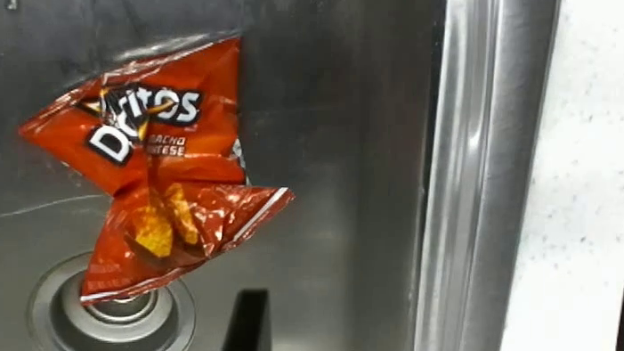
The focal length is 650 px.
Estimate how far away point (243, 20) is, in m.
0.379
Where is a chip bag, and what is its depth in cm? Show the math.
Location: (141, 126)
Opposite edges: (122, 65), (195, 267)
Apparent span = sqrt((195 - 122)^2 + (267 - 65)^2) = 215 px
True span ≈ 12.2 cm
Depth = focal length * true span / apparent span = 650 * 12.2 / 215 = 36.9 cm
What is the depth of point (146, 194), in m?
0.363
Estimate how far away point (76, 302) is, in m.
0.482
